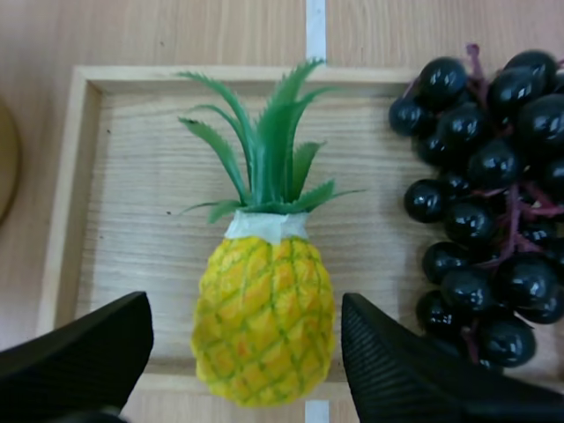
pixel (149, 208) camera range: 18.1 cm.
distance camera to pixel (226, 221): 17.8 cm.
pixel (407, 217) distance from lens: 17.5 cm.
